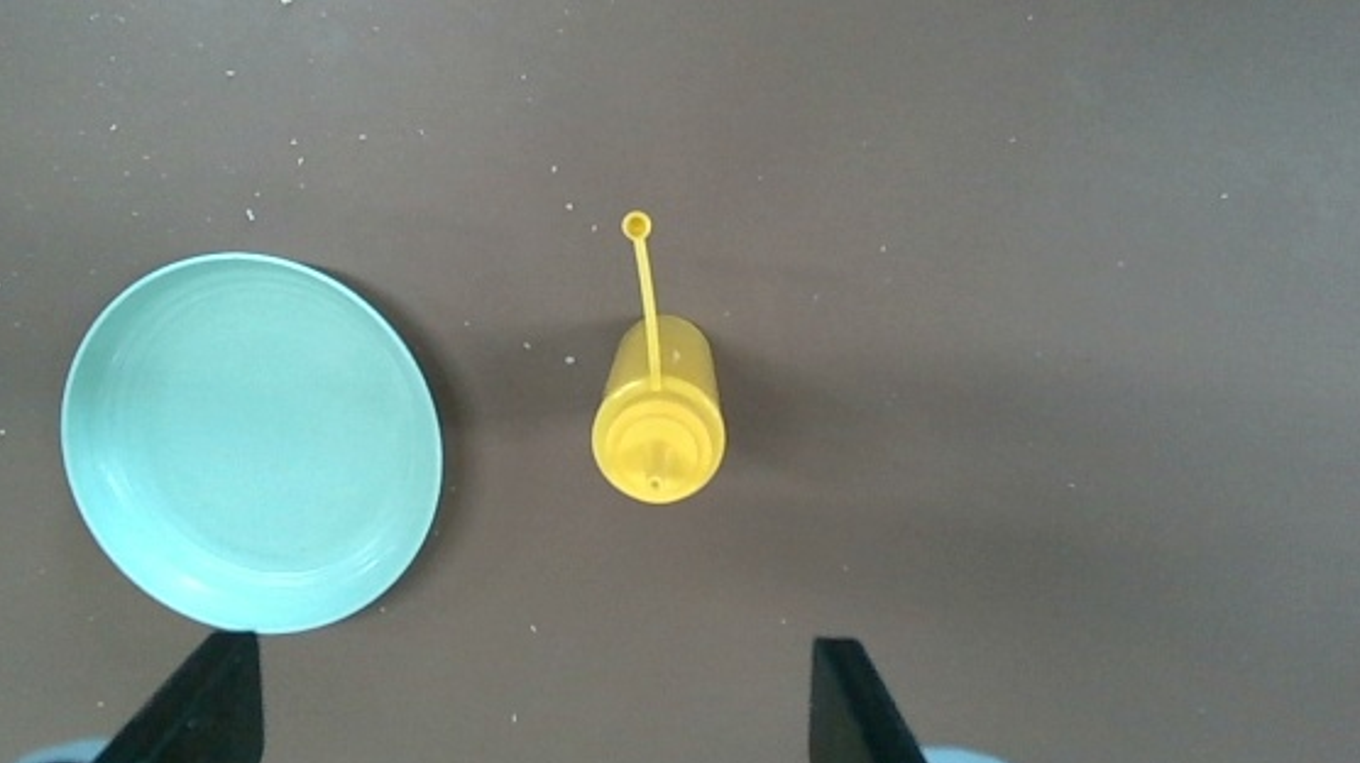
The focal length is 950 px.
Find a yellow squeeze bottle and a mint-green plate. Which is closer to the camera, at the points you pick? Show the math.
Yellow squeeze bottle: pixel (659, 434), depth: about 33.1 cm
Mint-green plate: pixel (250, 421), depth: about 49.4 cm
Depths: 33.1 < 49.4
Closer: yellow squeeze bottle
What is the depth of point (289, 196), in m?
0.479
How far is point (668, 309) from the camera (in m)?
0.474
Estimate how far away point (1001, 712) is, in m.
0.493
